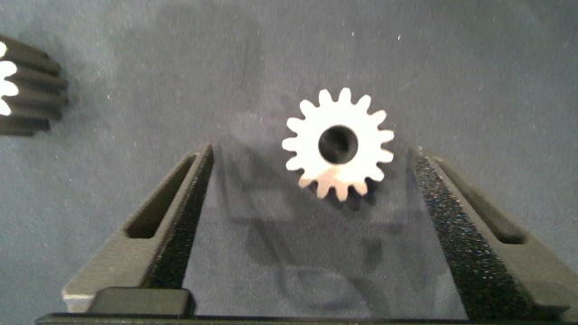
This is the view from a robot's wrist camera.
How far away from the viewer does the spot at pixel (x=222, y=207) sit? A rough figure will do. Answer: 14 centimeters
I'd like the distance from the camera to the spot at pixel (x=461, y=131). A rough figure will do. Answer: 13 centimeters
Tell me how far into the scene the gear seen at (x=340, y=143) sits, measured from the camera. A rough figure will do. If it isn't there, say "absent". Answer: 13 centimeters
